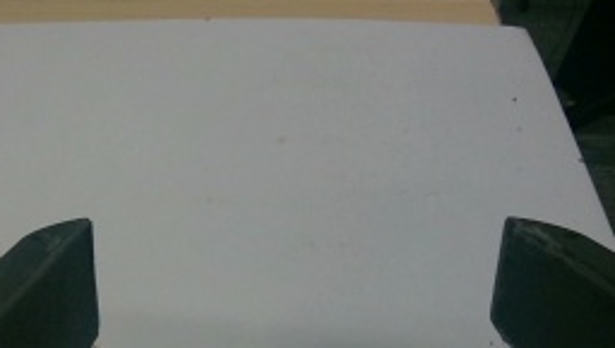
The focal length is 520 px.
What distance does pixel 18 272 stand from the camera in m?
0.07

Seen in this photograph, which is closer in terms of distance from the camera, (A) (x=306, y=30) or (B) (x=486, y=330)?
(B) (x=486, y=330)

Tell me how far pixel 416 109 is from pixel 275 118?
7.3cm

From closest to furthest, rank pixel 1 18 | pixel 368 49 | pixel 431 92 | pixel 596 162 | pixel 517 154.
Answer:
pixel 517 154, pixel 431 92, pixel 368 49, pixel 1 18, pixel 596 162

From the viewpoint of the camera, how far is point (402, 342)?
184mm

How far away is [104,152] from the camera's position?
0.26m

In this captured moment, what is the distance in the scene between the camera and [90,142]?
0.26 m

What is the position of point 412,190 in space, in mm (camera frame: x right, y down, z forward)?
(46, 8, 239)

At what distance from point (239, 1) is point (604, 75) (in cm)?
97.4

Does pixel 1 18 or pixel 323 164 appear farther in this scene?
pixel 1 18

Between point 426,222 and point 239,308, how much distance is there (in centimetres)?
8.7

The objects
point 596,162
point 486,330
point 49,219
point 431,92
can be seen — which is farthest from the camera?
point 596,162

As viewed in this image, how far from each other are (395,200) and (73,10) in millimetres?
320

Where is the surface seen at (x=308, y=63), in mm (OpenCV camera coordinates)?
(0, -64, 313)

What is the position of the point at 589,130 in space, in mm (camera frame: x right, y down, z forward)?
(616, -92, 1236)

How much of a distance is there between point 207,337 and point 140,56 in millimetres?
204

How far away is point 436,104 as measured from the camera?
285mm

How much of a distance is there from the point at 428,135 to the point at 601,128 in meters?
1.14

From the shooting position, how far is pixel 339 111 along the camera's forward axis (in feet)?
0.92

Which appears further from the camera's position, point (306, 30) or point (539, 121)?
point (306, 30)

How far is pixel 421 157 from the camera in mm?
255

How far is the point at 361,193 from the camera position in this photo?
237mm

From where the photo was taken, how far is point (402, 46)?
32.6cm
